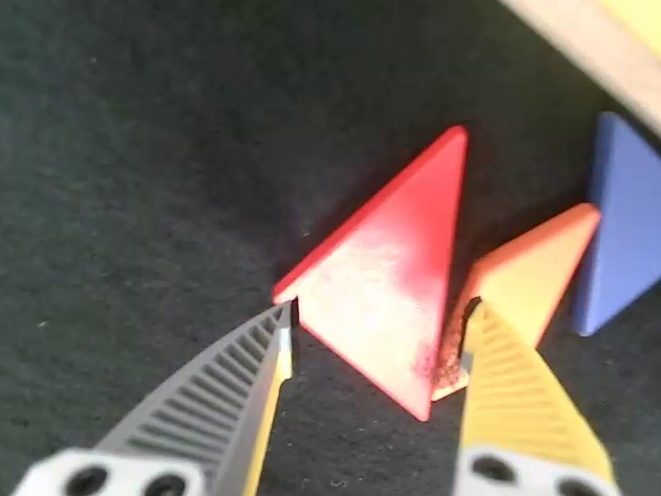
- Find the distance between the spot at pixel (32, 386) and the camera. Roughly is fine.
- 16 centimeters
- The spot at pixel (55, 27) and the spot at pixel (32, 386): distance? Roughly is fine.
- 11 centimeters
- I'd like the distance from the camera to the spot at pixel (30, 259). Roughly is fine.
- 14 centimeters
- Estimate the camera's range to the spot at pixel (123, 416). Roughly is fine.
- 17 centimeters
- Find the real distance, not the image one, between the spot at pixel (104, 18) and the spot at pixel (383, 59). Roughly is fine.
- 7 centimeters
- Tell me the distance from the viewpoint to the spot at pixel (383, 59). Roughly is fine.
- 12 centimeters
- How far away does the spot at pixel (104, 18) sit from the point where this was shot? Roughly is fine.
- 11 centimeters
